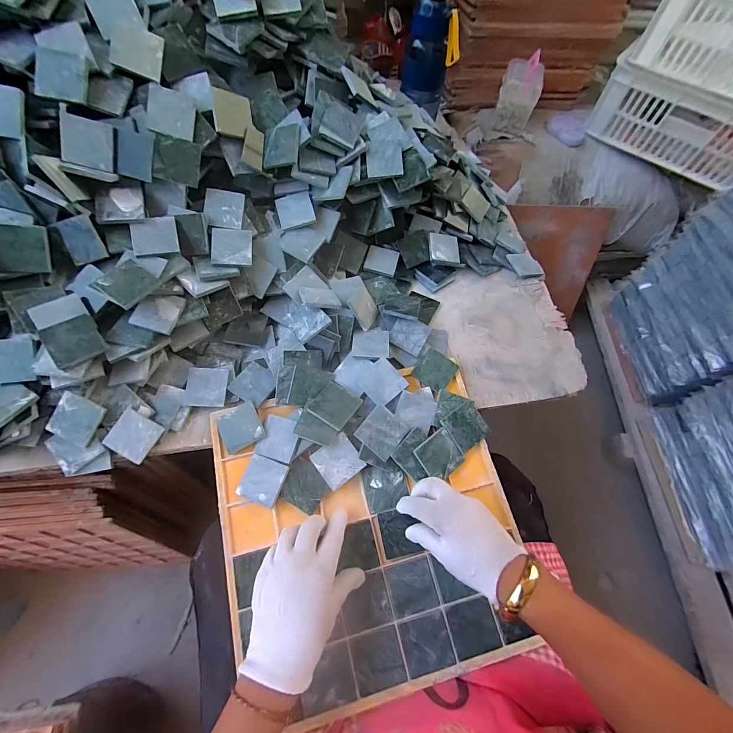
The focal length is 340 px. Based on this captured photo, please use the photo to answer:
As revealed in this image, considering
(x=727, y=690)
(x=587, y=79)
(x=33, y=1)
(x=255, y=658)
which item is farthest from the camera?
(x=587, y=79)

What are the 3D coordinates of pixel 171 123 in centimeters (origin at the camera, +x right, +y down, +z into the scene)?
(-23.0, -28.8, 39.9)

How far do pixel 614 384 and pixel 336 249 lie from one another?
3.043ft

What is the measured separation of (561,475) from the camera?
94.0 cm

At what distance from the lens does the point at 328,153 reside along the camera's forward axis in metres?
0.449

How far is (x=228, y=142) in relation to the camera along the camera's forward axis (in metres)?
0.432

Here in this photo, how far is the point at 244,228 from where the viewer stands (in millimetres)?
452

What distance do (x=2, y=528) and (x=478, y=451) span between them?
685 mm

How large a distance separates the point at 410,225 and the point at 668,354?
0.767 meters

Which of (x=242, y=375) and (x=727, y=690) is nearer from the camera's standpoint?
(x=242, y=375)

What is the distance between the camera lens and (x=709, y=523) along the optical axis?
73.4cm

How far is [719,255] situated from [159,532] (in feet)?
4.167

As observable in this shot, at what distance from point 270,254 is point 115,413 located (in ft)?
0.924

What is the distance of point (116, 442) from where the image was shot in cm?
41.0

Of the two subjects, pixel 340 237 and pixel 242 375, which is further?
pixel 340 237

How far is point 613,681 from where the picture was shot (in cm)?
27.9

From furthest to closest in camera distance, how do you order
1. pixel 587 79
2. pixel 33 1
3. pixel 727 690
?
pixel 587 79 > pixel 727 690 > pixel 33 1

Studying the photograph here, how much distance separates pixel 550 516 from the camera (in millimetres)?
940

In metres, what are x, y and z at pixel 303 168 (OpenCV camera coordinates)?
(-0.082, -0.259, 0.442)

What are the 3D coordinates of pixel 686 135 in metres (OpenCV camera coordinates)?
(0.716, -0.517, 0.756)

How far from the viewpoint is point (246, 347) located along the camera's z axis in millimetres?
472

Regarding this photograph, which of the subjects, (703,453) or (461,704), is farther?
(703,453)

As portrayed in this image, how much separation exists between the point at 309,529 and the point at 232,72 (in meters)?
0.577
